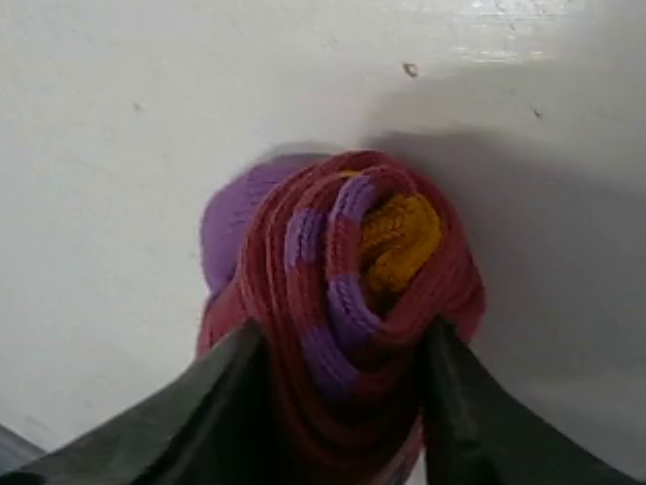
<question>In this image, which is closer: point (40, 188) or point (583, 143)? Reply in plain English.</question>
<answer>Between point (583, 143) and point (40, 188), the nearer to the camera turns out to be point (583, 143).</answer>
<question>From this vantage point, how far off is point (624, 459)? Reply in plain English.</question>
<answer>The camera is separated from point (624, 459) by 6.8 in.</answer>
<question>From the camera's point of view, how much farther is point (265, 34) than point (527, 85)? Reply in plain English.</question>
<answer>The extra depth of point (265, 34) over point (527, 85) is 1.2 in.</answer>
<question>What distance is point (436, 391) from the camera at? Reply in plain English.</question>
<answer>The range from the camera to point (436, 391) is 4.6 in.</answer>
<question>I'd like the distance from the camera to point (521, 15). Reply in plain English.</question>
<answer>In this image, the depth of point (521, 15) is roughly 4.9 in.</answer>
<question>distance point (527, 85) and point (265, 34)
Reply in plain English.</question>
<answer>distance from point (527, 85) to point (265, 34) is roughly 2.2 in</answer>
